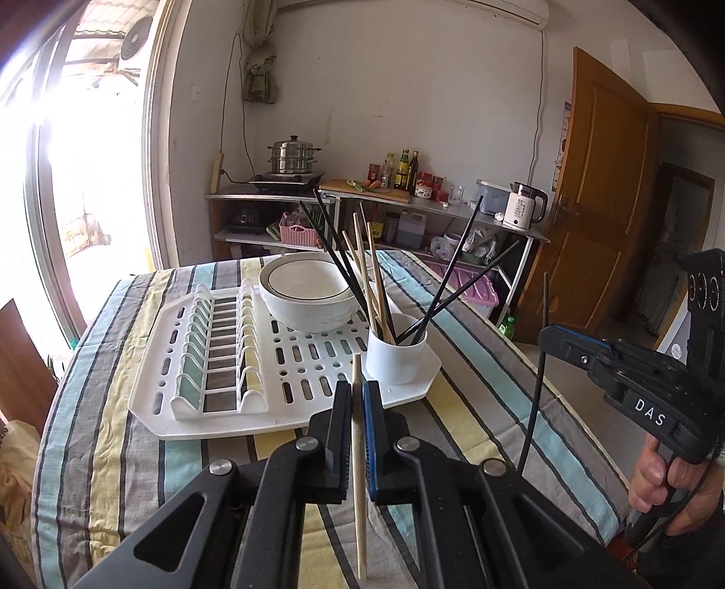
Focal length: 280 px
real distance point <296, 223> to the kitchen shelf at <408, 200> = 0.58 meters
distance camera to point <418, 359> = 0.32 meters
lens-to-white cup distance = 0.29 meters
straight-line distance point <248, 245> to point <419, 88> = 1.45 meters
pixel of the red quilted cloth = red quilted cloth not found
